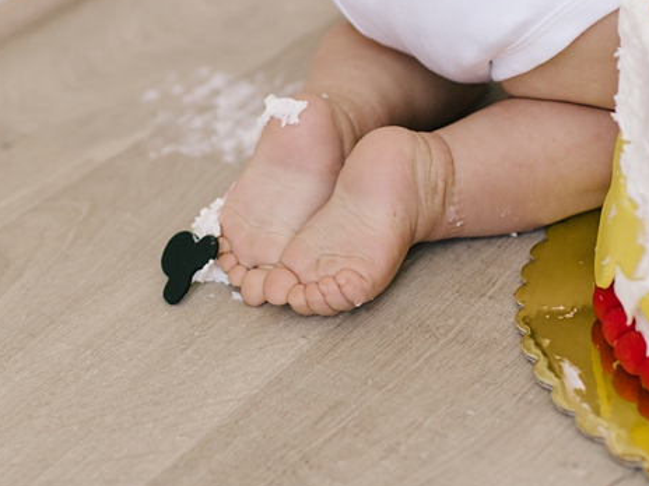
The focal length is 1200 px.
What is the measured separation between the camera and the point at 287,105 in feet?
2.82

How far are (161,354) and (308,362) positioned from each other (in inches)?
4.0

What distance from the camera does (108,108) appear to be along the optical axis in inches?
42.9

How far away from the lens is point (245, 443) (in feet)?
2.37

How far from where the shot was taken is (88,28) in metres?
1.22

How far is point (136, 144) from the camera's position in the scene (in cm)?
103

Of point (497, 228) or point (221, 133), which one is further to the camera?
point (221, 133)

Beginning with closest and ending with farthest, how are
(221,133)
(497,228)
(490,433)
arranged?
(490,433) < (497,228) < (221,133)

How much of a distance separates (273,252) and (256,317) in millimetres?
46

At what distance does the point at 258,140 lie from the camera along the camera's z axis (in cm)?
87

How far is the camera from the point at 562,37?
76 centimetres

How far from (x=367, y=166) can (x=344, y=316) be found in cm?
10

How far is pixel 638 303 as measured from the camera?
2.27ft

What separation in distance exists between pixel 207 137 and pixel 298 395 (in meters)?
0.34

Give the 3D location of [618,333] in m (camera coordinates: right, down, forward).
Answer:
(0.18, 0.05, 0.72)

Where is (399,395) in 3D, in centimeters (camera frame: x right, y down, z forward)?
(5, 9, 74)

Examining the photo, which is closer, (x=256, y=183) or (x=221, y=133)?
(x=256, y=183)

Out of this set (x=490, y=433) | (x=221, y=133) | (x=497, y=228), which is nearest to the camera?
(x=490, y=433)

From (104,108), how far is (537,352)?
52 centimetres

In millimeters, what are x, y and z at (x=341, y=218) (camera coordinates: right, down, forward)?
(12, -16, 795)

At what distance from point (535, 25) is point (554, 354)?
0.21 metres

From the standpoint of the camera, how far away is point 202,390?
2.51 ft
